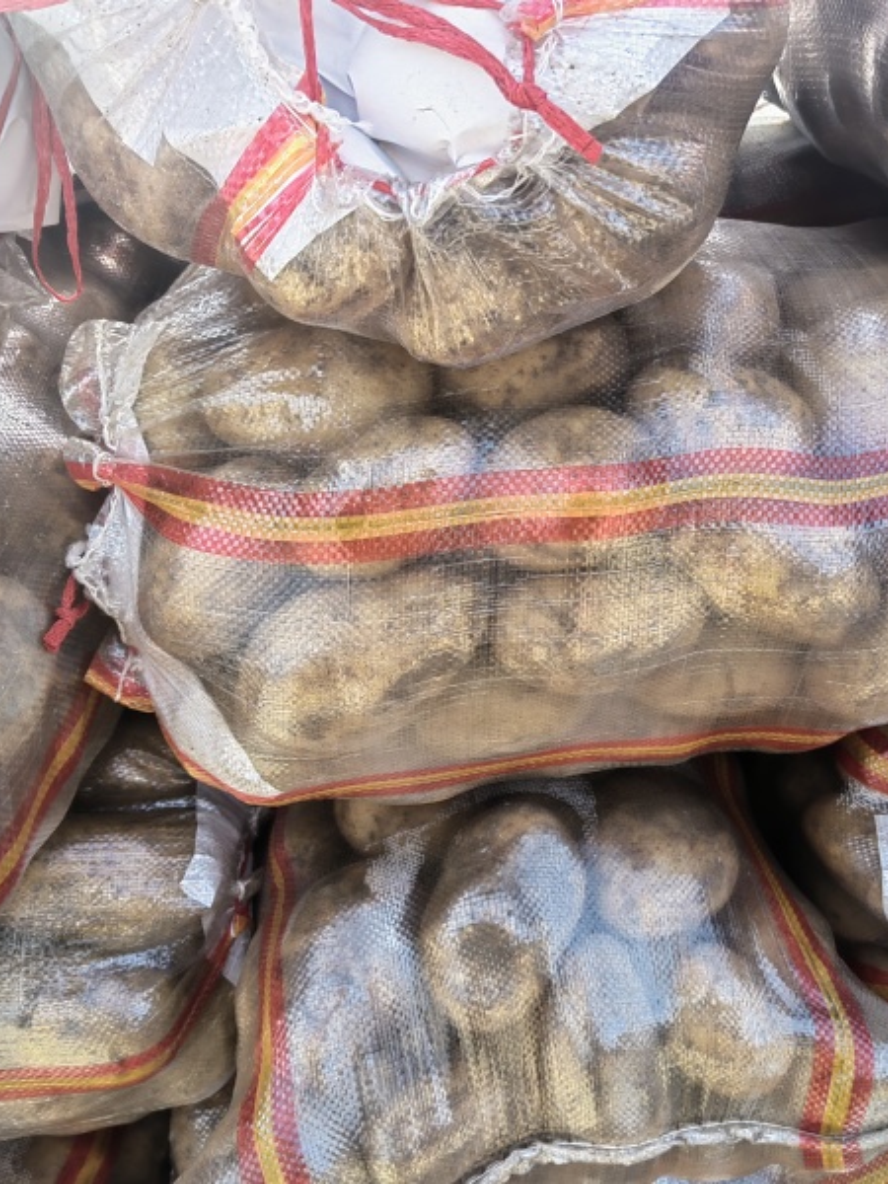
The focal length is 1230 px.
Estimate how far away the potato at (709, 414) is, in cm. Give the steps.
Edges: (628, 409), (808, 408)
True size ≈ 9.2 cm
Size in the image = √((808 − 628)² + (409 − 408)²) = 180 px
Depth = focal length × true size / size in the image = 1230 × 9.2 / 180 = 62.9 cm
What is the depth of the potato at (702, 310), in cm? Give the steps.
Edges: (625, 316), (780, 316)
True size ≈ 8.5 cm
Size in the image = 780 − 625 = 155 px
Depth = focal length × true size / size in the image = 1230 × 8.5 / 155 = 67.5 cm
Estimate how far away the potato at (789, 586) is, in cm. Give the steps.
Edges: (688, 576), (880, 589)
True size ≈ 9.6 cm
Size in the image = √((880 − 688)² + (589 − 576)²) = 192 px
Depth = focal length × true size / size in the image = 1230 × 9.6 / 192 = 61.5 cm
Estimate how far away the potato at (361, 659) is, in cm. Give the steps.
Edges: (237, 720), (487, 595)
True size ≈ 13.3 cm
Size in the image = √((487 − 237)² + (720 − 595)²) = 280 px
Depth = focal length × true size / size in the image = 1230 × 13.3 / 280 = 58.4 cm
